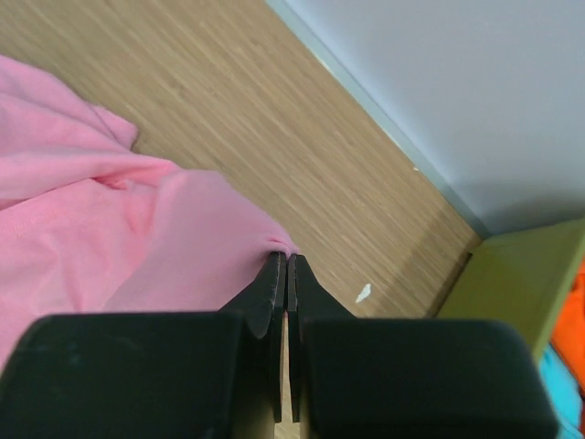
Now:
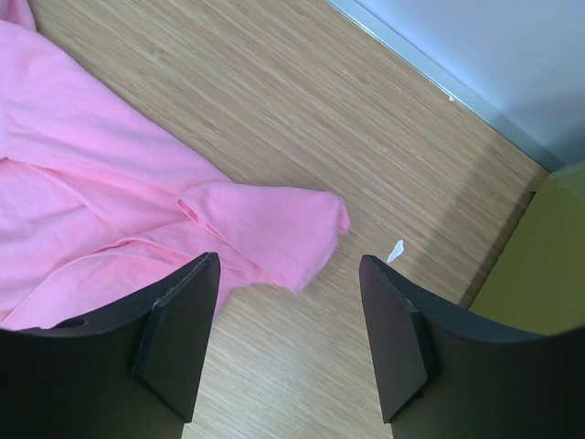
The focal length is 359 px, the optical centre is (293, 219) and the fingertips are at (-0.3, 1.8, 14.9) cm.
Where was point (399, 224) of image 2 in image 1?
[369, 270]
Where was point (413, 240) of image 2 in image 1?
[378, 285]
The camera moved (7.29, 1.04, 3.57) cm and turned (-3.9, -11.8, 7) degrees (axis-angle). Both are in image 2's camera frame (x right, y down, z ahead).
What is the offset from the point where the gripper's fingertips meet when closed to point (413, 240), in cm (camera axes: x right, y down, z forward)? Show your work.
Match in image 1: (378, 285)
Lens distortion: small
Corrected for the turn = (378, 285) rotated by (3.9, 11.8, -7) degrees = (467, 248)
Shift in x = 467 - 413 = 54 px
Pixels from centre = 467 - 293 = 174 px
Depth = (focal length * move right - pixels from centre * move ahead) / shift = (359 * 7.29 - 174 * 3.57) / 54 = (2617.11 - 621.18) / 54 = 1995.93 / 54 = 37.0 cm
Right of the camera = (x - centre x) * depth / focal length = (413 - 293) * 37.0 / 359 = 12.4 cm
Down from the camera = (y - centre y) * depth / focal length = (240 - 219) * 37.0 / 359 = 2.2 cm
Offset = (right, down, depth) - fingertips = (12.4, 2.2, 37.0) - (-0.3, 1.8, 14.9) = (12.7, 0.4, 22.1) cm
Between the fingers? no
